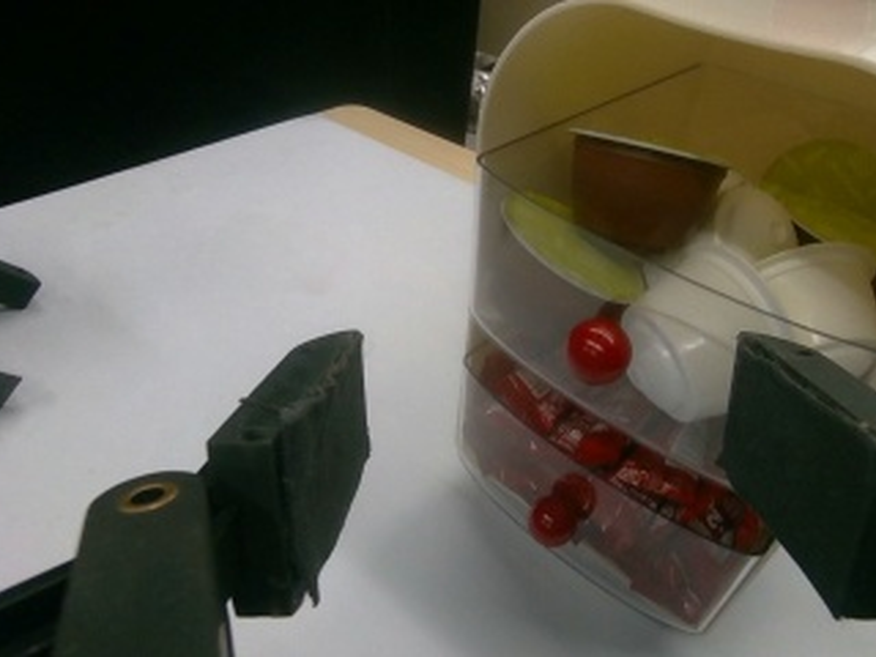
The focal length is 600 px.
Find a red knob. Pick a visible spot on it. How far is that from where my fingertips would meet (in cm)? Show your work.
Where the fingertips would meet: at (538, 363), depth: about 11.2 cm
Red knob: at (600, 351), depth: about 14.9 cm
Ahead = object depth - fingertip depth = 14.9 - 11.2 = 3.7 cm
Right of the fingertips: about 1.8 cm
Down from the fingertips: about -0.1 cm
Distance = sqrt(ahead^2 + right^2 + down^2) = sqrt(3.7^2 + 1.8^2 + (-0.1)^2) = 4.1 cm
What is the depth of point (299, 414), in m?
0.072
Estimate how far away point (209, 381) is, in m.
0.316
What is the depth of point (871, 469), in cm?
6.7
